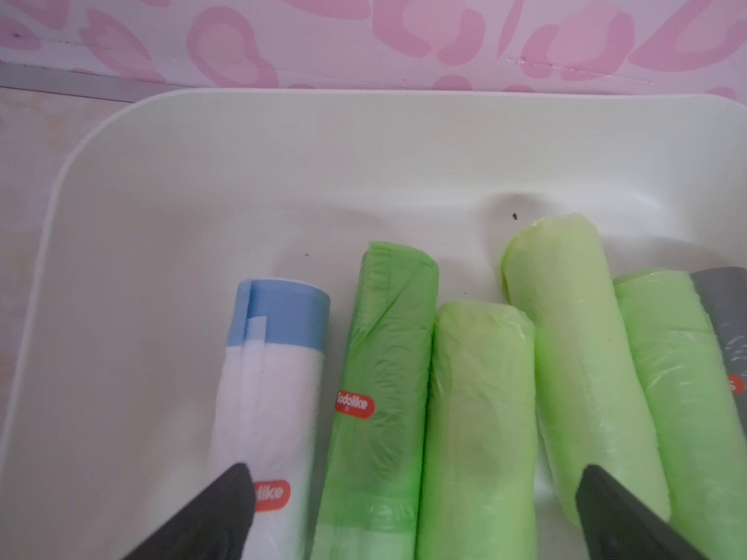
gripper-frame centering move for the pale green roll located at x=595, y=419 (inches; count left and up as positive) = (-3.3, -1.3)
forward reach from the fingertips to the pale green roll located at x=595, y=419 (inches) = 2.0
